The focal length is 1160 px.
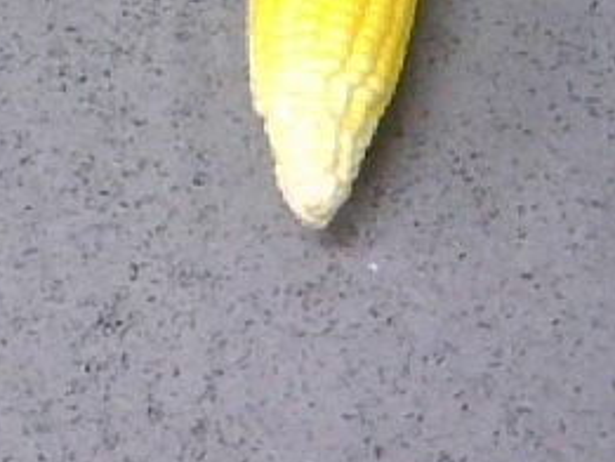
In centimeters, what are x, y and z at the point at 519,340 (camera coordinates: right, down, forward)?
(5.1, 2.7, 28.3)

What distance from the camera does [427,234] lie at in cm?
29.8

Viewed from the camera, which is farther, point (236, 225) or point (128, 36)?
point (128, 36)

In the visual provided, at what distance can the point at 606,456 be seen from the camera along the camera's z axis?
269mm

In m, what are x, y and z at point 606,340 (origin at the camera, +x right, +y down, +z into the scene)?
(0.072, 0.026, 0.284)

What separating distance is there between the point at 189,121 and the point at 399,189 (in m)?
0.060

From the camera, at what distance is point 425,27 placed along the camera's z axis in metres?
0.334

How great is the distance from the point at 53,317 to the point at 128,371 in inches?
0.96

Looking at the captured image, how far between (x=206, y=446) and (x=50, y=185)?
3.32 inches

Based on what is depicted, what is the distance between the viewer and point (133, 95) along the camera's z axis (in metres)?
0.319

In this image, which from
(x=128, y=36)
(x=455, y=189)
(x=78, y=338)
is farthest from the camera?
(x=128, y=36)

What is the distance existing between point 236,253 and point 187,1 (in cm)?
8.7

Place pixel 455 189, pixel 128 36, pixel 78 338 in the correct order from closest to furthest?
1. pixel 78 338
2. pixel 455 189
3. pixel 128 36

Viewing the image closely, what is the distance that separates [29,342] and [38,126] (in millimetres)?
65

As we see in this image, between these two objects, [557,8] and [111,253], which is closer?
[111,253]

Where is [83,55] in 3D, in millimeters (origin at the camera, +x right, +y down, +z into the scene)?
(-63, -50, 326)

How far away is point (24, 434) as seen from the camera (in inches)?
10.51

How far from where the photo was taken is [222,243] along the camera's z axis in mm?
295

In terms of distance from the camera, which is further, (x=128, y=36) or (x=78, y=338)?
(x=128, y=36)

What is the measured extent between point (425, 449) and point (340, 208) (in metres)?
0.068

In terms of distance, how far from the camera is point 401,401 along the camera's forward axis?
0.899 ft

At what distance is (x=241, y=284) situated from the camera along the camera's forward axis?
0.289m

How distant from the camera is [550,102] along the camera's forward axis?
1.054 ft
